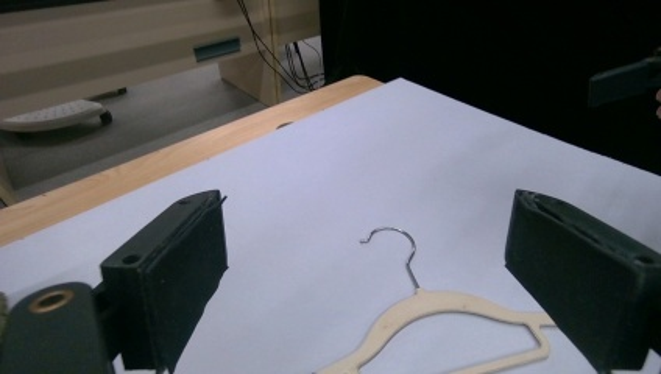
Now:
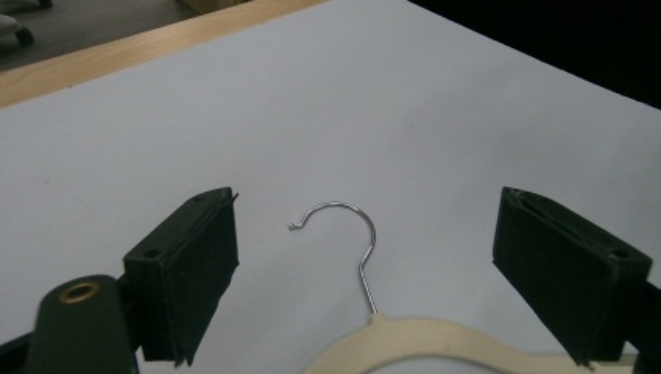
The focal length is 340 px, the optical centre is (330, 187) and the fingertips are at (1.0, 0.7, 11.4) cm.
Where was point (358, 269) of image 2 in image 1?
[406, 265]
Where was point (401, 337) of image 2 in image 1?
[436, 300]
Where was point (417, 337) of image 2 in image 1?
[445, 301]
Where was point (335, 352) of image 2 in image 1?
[397, 308]
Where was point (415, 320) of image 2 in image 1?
[444, 292]
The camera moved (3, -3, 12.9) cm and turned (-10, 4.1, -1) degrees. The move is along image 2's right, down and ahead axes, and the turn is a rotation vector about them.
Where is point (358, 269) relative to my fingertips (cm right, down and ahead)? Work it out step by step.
In image 1: (406, 265)
Lens distortion: small
With the camera's turn undone = (406, 265) rotated by (10, -4.1, 1) degrees = (378, 205)
Disparity in y = 205 - 269 = -64 px
Pixels from centre = 205 - 187 = 18 px
Depth = (focal length * move down - pixels from centre * move ahead) / disparity = (340 * (-3) - 18 * 12.9) / (-64) = (-1020 - 232.2) / (-64) = -1252.2 / (-64) = 19.6 cm
Right of the camera = (x - centre x) * depth / focal length = (358 - 330) * 19.6 / 340 = 1.6 cm
Down from the camera = (y - centre y) * depth / focal length = (269 - 187) * 19.6 / 340 = 4.7 cm
Offset = (right, down, depth) - fingertips = (1.6, 4.7, 19.6) - (1.0, 0.7, 11.4) = (0.6, 4.0, 8.2) cm
Between the fingers? no
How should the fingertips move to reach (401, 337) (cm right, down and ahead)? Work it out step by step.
In image 1: (436, 300)
Lens distortion: small
With the camera's turn undone = (436, 300) rotated by (10, -4.1, 1) degrees = (405, 237)
Disparity in y = 237 - 337 = -100 px
Pixels from centre = 237 - 187 = 50 px
Depth = (focal length * move down - pixels from centre * move ahead) / disparity = (340 * (-3) - 50 * 12.9) / (-100) = (-1020 - 645) / (-100) = -1665 / (-100) = 16.6 cm
Right of the camera = (x - centre x) * depth / focal length = (401 - 330) * 16.6 / 340 = 3.5 cm
Down from the camera = (y - centre y) * depth / focal length = (337 - 187) * 16.6 / 340 = 7.3 cm
Offset = (right, down, depth) - fingertips = (3.5, 7.3, 16.6) - (1.0, 0.7, 11.4) = (2.5, 6.6, 5.2) cm
Between the fingers? no
